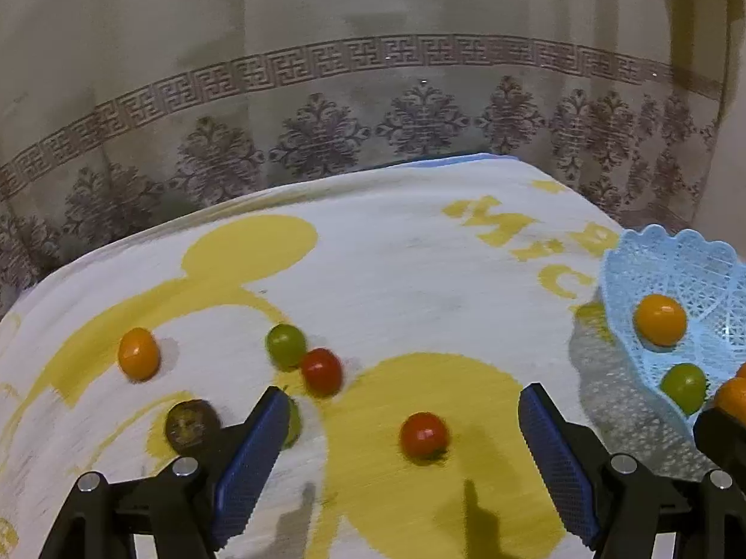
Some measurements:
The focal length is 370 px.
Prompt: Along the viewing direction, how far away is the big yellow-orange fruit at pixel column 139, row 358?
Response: 8.8 in.

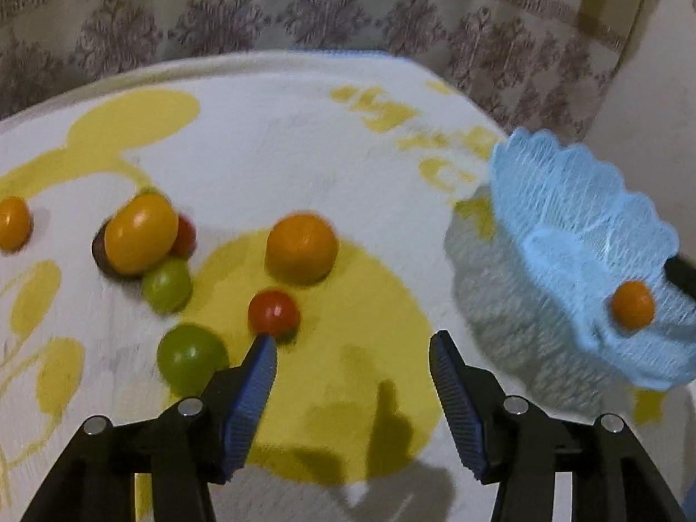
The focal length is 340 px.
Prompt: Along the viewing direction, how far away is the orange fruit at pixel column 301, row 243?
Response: 7.1 in.

